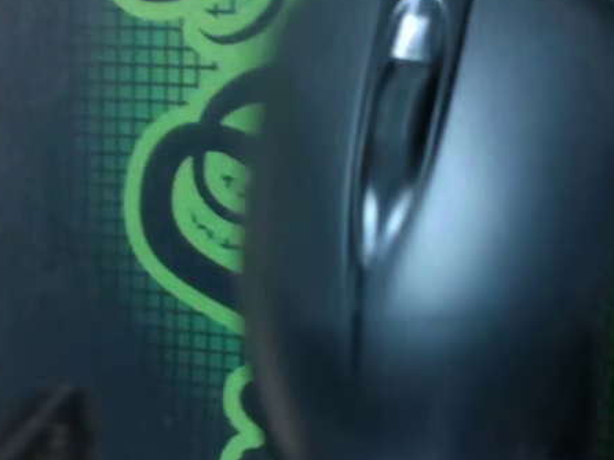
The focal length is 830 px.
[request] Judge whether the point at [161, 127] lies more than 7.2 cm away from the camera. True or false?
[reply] True
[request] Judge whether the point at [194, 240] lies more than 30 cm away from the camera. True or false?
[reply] False
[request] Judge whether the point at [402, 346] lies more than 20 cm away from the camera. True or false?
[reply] False
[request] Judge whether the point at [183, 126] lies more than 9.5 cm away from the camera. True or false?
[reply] True
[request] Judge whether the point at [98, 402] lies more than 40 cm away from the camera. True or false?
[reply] False
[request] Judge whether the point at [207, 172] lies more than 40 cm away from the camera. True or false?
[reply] False
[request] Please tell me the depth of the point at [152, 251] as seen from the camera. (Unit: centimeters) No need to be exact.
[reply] 17 cm
